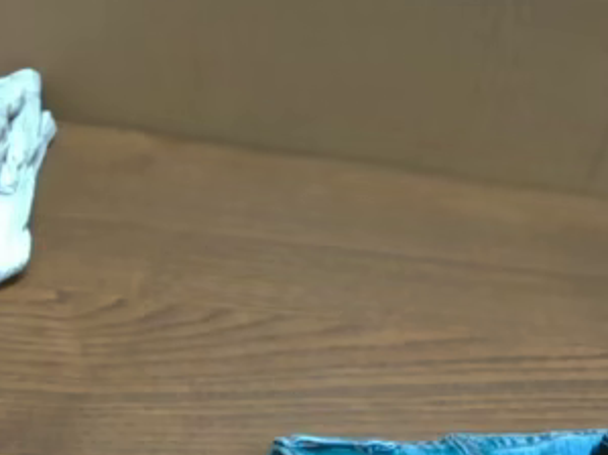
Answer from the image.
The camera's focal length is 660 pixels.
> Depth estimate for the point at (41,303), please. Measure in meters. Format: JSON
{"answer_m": 0.378}
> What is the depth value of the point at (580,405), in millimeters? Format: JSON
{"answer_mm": 390}
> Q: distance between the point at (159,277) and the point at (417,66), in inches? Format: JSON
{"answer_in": 12.5}
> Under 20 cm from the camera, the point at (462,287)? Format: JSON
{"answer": false}
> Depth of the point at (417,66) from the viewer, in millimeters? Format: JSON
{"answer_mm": 598}
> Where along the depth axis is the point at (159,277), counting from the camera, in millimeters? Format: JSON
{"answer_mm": 422}
